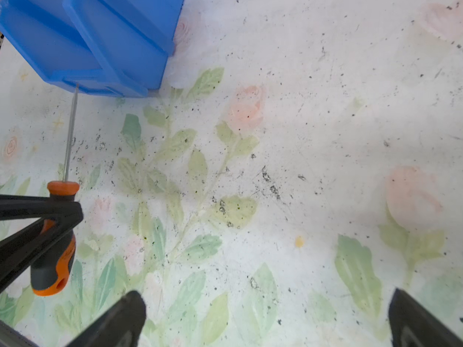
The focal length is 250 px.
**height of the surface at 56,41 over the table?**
about 61 mm

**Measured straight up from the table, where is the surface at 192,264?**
about 0 mm

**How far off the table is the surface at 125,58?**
about 53 mm

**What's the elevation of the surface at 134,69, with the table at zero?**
about 41 mm

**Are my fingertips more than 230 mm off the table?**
no

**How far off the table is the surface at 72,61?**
about 39 mm

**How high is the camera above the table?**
about 204 mm

